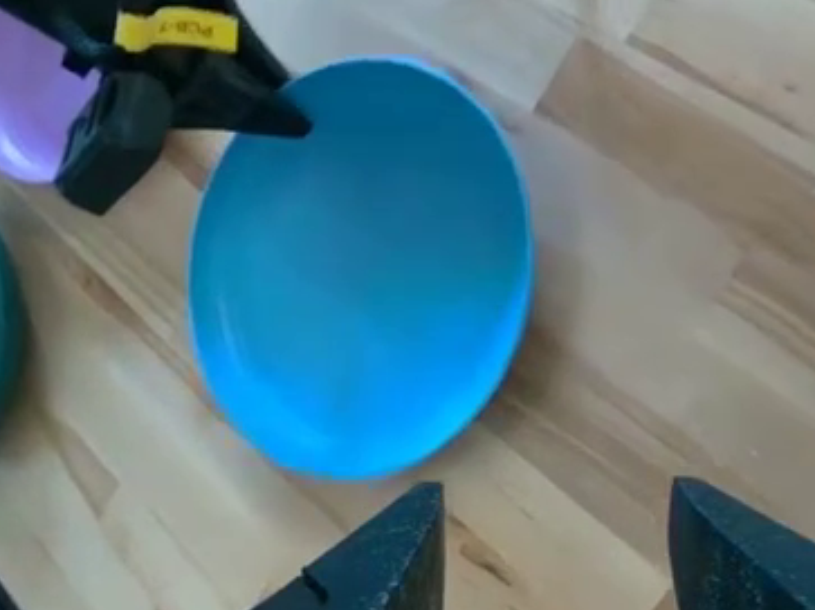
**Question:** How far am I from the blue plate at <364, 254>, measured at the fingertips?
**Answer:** 11.2 in.

